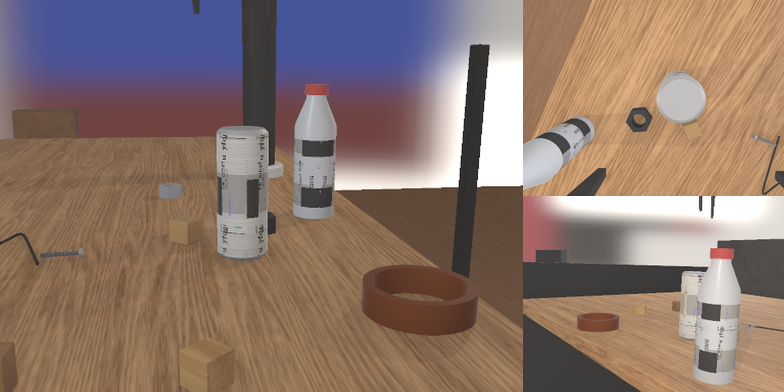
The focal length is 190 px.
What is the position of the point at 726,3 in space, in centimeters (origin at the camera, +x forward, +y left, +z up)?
(29.7, -11.8, 15.4)

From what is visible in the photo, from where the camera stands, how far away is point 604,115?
351 millimetres

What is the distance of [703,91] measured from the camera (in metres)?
0.196

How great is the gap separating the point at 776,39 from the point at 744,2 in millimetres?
80

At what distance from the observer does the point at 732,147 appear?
0.339 meters

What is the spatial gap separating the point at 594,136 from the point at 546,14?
120.6 centimetres

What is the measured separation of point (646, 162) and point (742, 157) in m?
0.180

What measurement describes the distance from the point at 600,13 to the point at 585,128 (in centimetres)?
19.3

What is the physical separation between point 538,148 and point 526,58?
1.319 metres

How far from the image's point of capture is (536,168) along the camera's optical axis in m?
0.222

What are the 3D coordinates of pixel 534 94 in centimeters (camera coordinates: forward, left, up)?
(135.2, 80.4, 2.0)

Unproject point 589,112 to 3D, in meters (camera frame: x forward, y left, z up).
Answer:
(0.353, 0.115, -0.027)

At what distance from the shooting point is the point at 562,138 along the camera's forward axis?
27.1 centimetres

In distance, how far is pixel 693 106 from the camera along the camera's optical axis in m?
0.197

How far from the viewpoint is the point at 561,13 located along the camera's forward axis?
1.235 metres

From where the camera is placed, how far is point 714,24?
0.304 metres

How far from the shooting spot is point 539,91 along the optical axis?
1.344m
